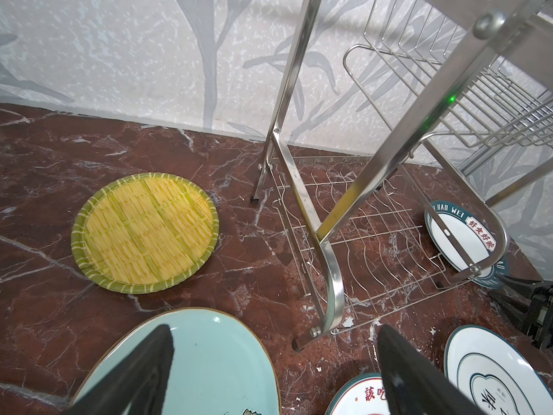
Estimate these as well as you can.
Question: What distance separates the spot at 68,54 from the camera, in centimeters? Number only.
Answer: 38.7

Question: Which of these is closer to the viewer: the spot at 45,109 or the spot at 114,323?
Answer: spot at 114,323

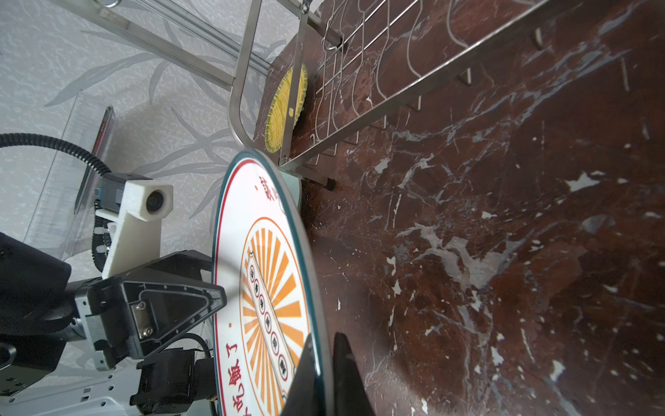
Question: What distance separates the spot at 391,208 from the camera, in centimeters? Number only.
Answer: 24.2

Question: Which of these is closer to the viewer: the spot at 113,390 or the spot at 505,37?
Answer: spot at 505,37

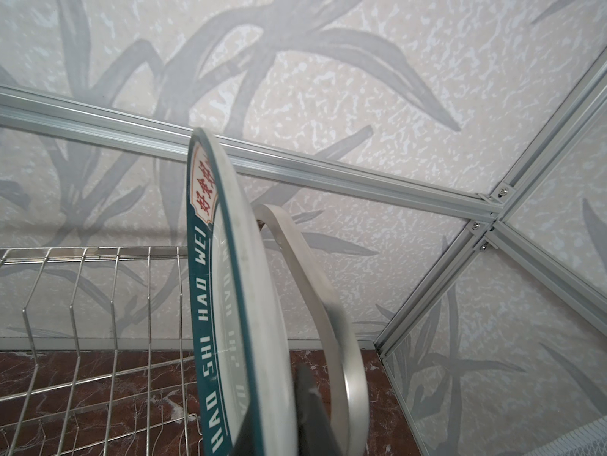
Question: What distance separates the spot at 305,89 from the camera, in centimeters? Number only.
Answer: 30.9

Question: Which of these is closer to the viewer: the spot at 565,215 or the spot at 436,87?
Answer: spot at 436,87

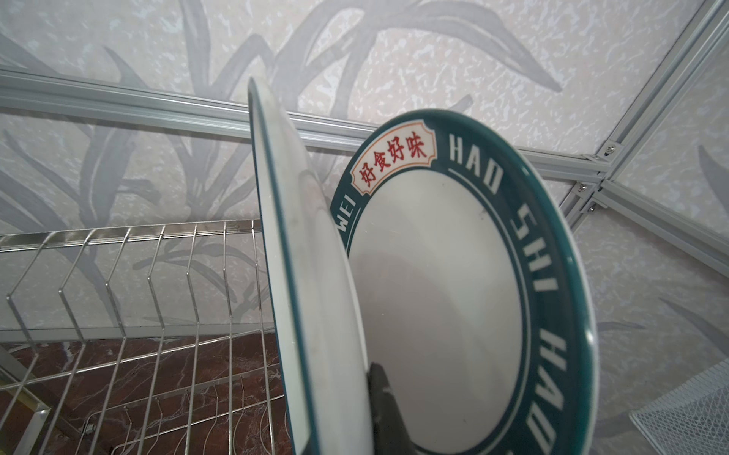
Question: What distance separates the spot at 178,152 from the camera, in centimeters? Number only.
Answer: 33.5

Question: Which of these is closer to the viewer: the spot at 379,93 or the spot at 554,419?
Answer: spot at 554,419

